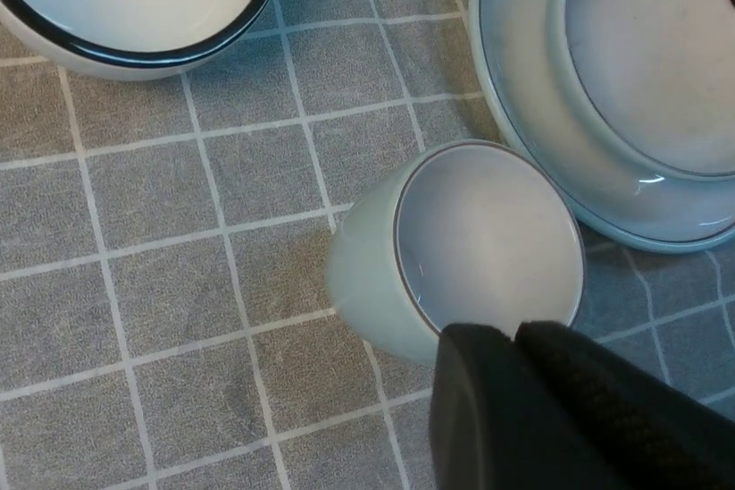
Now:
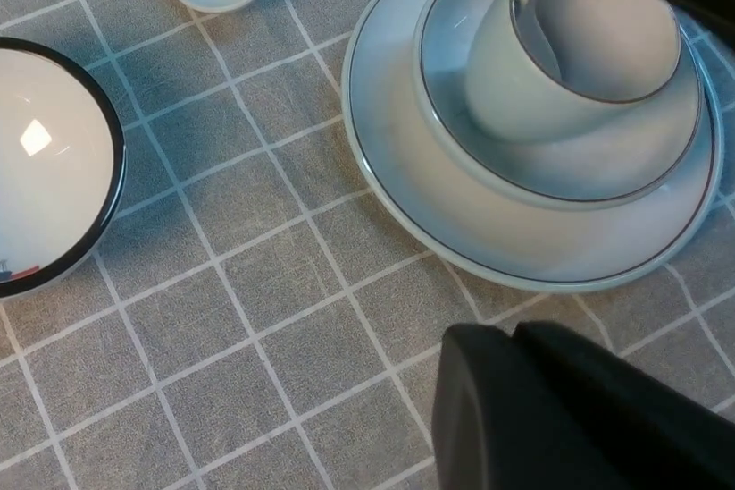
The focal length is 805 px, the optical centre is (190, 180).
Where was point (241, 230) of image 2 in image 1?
[337, 96]
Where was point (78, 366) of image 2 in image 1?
[143, 185]
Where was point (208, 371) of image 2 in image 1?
[278, 230]
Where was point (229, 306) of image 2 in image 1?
[311, 170]
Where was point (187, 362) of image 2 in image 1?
[258, 215]
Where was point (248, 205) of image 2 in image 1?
[349, 72]
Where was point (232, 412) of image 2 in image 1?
[295, 279]
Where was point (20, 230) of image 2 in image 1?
[133, 8]
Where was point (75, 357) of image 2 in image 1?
[142, 174]
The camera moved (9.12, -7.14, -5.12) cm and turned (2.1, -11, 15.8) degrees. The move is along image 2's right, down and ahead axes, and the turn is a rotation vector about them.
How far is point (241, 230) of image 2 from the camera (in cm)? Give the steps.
In image 1: (337, 96)
Lens distortion: small
With the camera's turn undone = (337, 96) rotated by (-2.1, 11, -15.8) degrees = (475, 61)
Disparity in x = 475 − 241 = 234 px
Pixels from centre = 475 − 190 = 285 px
Depth = (focal length × move right − pixels from centre × move ahead) ÷ disparity = (805 × 9.12 − 285 × (-5.12)) ÷ 234 = (7341.6 − (-1459.2)) ÷ 234 = 8800.8 ÷ 234 = 37.6 cm
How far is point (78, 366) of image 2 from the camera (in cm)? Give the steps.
In image 1: (143, 185)
Lens distortion: small
With the camera's turn undone = (143, 185) rotated by (-2.1, 11, -15.8) degrees = (304, 206)
Disparity in x = 304 − 78 = 226 px
Pixels from centre = 304 − 190 = 114 px
Depth = (focal length × move right − pixels from centre × move ahead) ÷ disparity = (805 × 9.12 − 114 × (-5.12)) ÷ 226 = (7341.6 − (-583.68)) ÷ 226 = 7925.28 ÷ 226 = 35.1 cm
